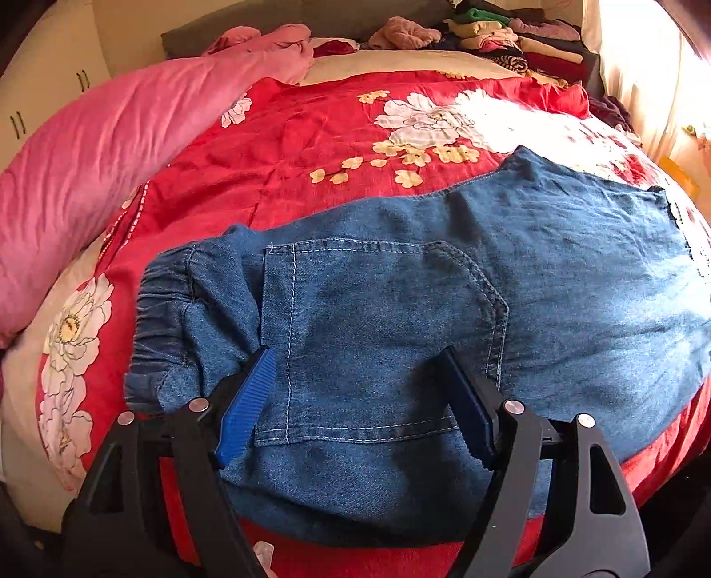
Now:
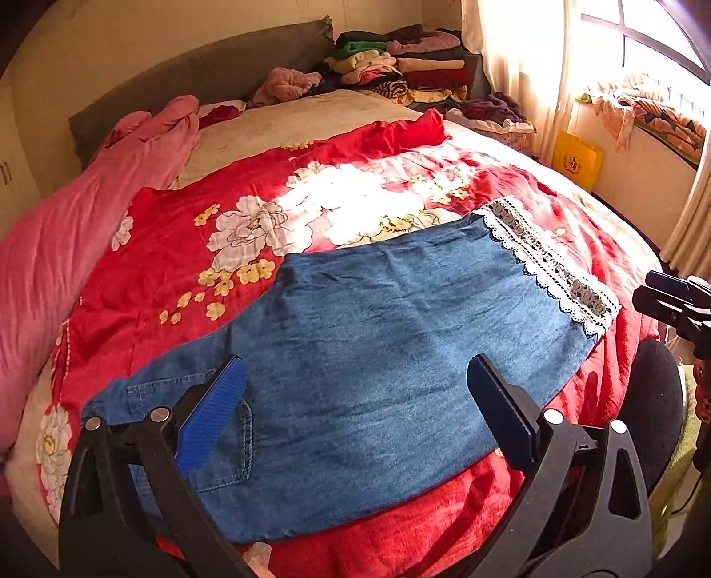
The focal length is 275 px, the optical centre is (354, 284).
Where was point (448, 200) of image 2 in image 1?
[611, 166]
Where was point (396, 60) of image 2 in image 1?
[518, 37]
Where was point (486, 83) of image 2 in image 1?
[601, 85]
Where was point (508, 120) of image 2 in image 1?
[619, 126]
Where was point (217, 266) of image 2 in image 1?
[398, 140]
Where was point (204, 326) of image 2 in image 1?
[394, 190]
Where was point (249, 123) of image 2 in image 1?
[370, 58]
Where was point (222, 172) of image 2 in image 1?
[371, 76]
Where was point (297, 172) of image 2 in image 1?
[465, 92]
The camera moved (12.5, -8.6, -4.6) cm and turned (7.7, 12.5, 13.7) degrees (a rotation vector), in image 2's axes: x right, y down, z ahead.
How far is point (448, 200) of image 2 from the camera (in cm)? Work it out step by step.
Same point in image 1: (611, 166)
Lens distortion: too large to triangulate
Depth: about 37.3 cm
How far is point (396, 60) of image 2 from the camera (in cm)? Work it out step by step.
Same point in image 1: (518, 37)
Lens distortion: too large to triangulate
Depth: about 130.7 cm
